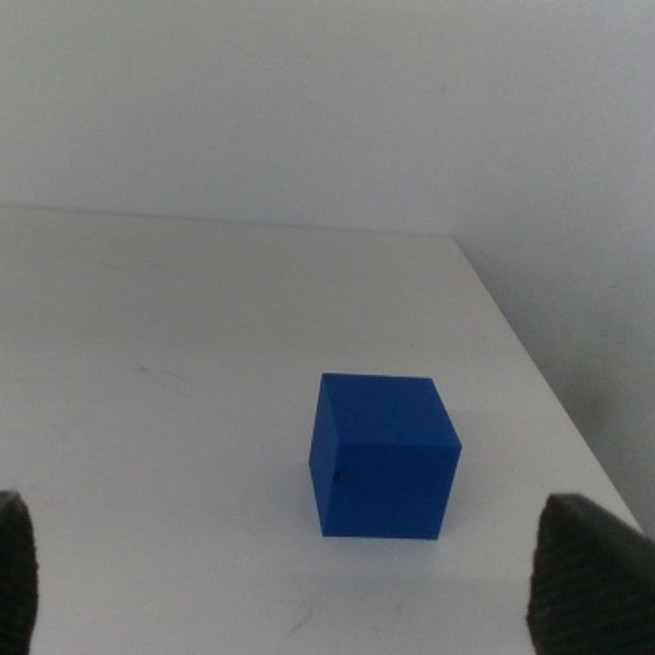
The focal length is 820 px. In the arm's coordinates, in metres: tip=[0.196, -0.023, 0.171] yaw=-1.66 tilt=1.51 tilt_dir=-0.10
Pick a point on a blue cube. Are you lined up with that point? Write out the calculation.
Blue cube: at (386, 457)
Going straight down, the gripper lands: below the picture
Error right in the picture ~ 0.056 m
Error up in the picture ~ 0.182 m
Picture right, in the arm's axes = (cos(yaw), sin(yaw)) = (cos(-1.66), sin(-1.66)) = (-0.089, -0.996)
Picture up, in the arm's axes = (-sin(yaw), cos(yaw)) = (0.996, -0.089)
Move = error right * picture right + error up * picture up = 0.056 * (-0.089, -0.996) + 0.182 * (0.996, -0.089) = (0.176, -0.072) m
Target = tip + move = (0.196, -0.023) + (0.176, -0.072) = (0.372, -0.095) m
Distance to move = sqrt(0.176**2 + (-0.072)**2) = 0.190 m
Lined up (within 0.02 m)? 0.190 >= 0.02, so no
